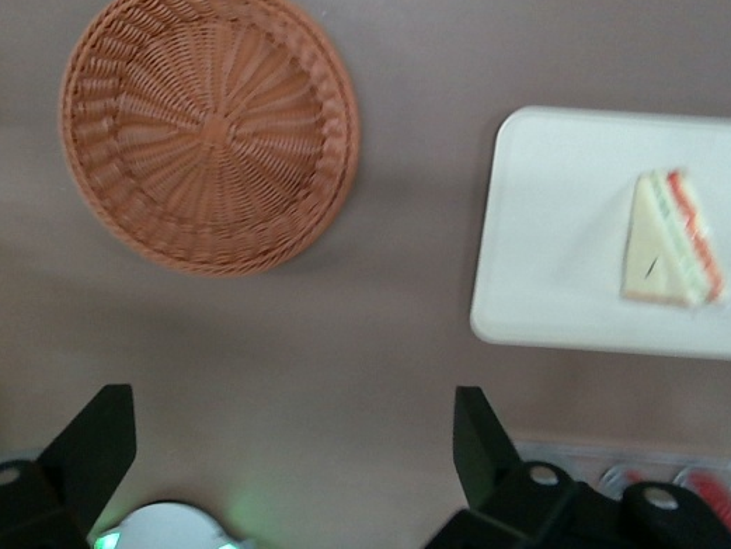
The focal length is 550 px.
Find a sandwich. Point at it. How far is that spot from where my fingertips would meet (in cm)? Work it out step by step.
Where the fingertips would meet: pixel (298, 393), depth ≈ 16.3 cm
Sandwich: pixel (676, 240), depth ≈ 53.3 cm
Forward = object depth - fingertip depth = 53.3 - 16.3 = 37.0 cm
Right of the fingertips ≈ 34.5 cm
Down from the fingertips ≈ -3.1 cm
Total distance = sqrt(forward^2 + right^2 + down^2) = sqrt(37.0^2 + 34.5^2 + (-3.1)^2) = 50.7 cm
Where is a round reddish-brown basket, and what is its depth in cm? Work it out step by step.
Pixel: (212, 122)
Opposite edges: (59, 124), (359, 124)
Span in the image = 359 - 59 = 300 px
Physical span ≈ 29.1 cm
Depth = focal length * physical span / span in the image = 550 * 29.1 / 300 = 53.4 cm
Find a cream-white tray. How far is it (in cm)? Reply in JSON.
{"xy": [559, 226], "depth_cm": 59.4}
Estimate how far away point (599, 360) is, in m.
0.641
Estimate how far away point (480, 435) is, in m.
0.119
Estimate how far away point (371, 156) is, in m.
0.581
